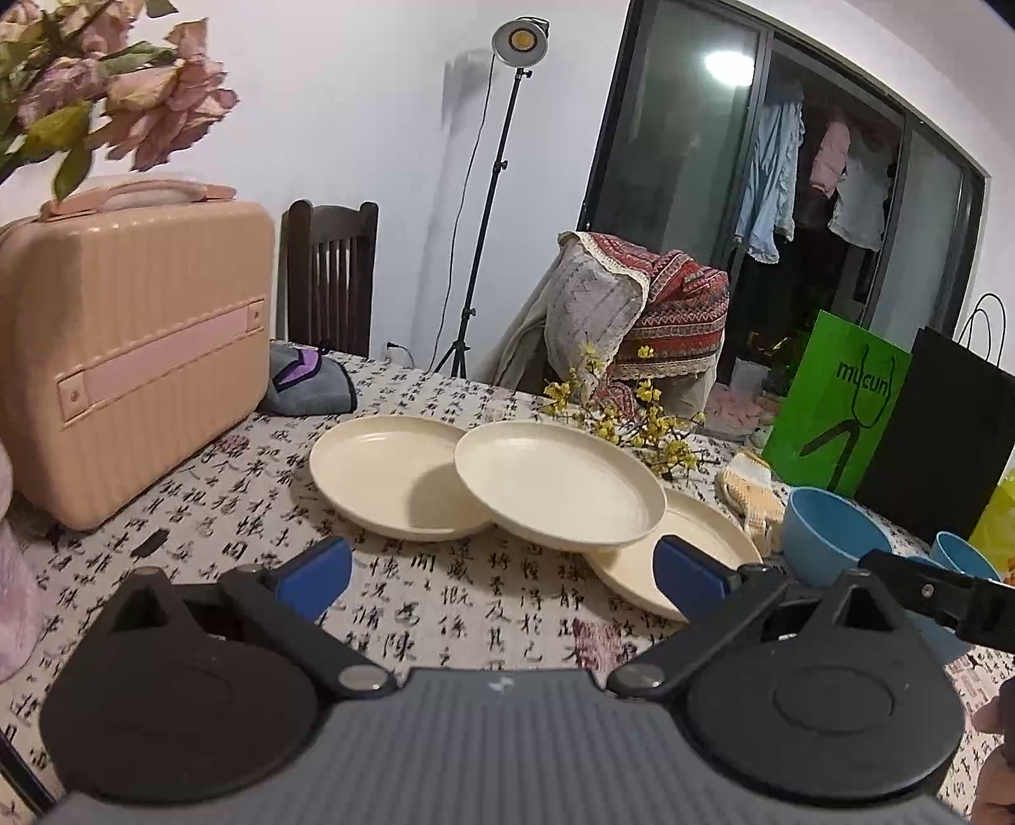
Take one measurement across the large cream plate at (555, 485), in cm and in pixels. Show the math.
Actual size ≈ 18.9 cm
Edge pixels: (456, 447), (655, 525)
Size in the image = √((655 - 456)² + (525 - 447)²) = 214 px
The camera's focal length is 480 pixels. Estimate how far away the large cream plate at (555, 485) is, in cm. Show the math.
Depth = focal length × actual size / size in the image = 480 × 18.9 / 214 = 42.4 cm
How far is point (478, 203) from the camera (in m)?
1.630
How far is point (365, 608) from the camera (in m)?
0.304
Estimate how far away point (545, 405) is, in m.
0.714
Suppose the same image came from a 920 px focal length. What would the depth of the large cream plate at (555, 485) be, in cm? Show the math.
Depth = focal length × actual size / size in the image = 920 × 18.9 / 214 = 81.3 cm
